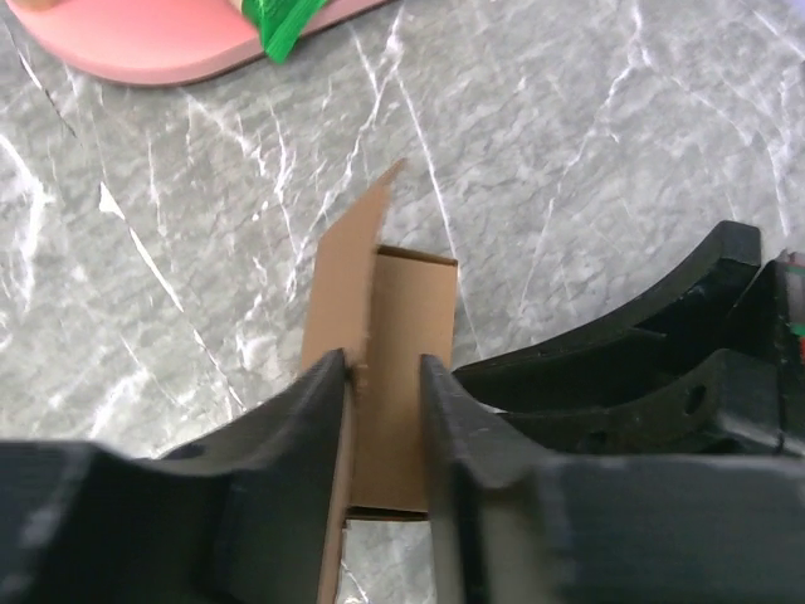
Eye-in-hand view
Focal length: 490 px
Cropping away the half of the image with the green packet at (x=281, y=19), which half would be kept, right or left? Format: JSON
Answer:
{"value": "right"}
From which side should air be blown at the green packet at (x=281, y=19) to move it toward the photo's middle, left or right? Format: JSON
Answer:
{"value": "left"}
